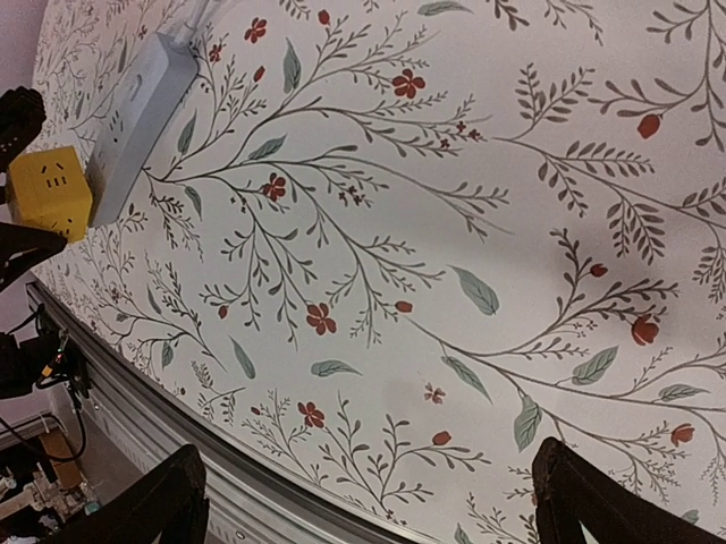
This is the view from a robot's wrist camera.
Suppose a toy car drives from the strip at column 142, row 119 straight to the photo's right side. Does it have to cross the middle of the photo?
yes
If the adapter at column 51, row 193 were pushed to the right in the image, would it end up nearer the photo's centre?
yes
